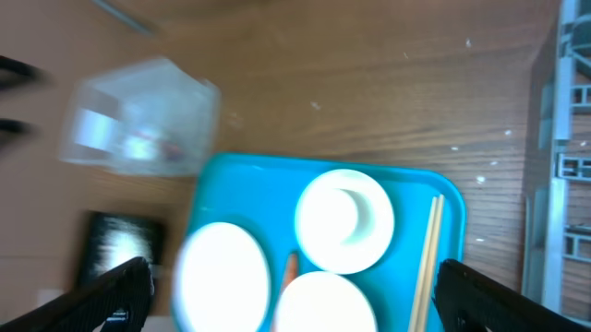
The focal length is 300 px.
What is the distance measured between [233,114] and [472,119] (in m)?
0.37

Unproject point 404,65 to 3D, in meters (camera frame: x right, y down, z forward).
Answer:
(0.148, -0.132, 0.395)

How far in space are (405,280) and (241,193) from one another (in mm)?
270

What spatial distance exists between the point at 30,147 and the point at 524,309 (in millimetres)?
943

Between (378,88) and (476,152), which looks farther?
(378,88)

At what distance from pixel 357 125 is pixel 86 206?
2.244ft

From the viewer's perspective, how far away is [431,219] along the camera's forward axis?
1.105ft

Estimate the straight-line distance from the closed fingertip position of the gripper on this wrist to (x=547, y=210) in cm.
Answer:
24.0

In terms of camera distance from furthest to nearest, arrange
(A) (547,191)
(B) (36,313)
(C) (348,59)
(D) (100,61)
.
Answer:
(D) (100,61), (C) (348,59), (A) (547,191), (B) (36,313)

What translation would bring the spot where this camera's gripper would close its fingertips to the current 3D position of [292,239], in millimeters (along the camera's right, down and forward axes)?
(-1, 69, 325)

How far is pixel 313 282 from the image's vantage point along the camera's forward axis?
1.136 ft

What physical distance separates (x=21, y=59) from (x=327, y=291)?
2.760ft

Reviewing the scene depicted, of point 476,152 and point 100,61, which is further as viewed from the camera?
point 100,61

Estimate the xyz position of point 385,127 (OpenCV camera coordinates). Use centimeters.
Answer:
(12.1, -4.8, 39.1)

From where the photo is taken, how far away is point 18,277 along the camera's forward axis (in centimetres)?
72.9

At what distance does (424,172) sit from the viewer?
1.113 ft

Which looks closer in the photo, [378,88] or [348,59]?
[378,88]

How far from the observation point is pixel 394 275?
0.34 meters

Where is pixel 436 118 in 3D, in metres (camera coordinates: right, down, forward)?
(0.174, -0.056, 0.361)

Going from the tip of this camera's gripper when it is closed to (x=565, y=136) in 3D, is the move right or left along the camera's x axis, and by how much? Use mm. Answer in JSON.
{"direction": "right", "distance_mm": 200}

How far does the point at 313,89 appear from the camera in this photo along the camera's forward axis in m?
0.46

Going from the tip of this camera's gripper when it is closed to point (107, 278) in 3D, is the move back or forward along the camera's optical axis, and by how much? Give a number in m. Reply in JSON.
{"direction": "back", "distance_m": 0.019}

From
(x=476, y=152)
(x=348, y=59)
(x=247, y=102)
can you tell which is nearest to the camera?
(x=476, y=152)

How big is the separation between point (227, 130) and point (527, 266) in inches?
17.75

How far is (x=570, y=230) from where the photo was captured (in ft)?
0.88

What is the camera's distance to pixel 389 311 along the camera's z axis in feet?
1.11

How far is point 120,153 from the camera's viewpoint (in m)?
0.66
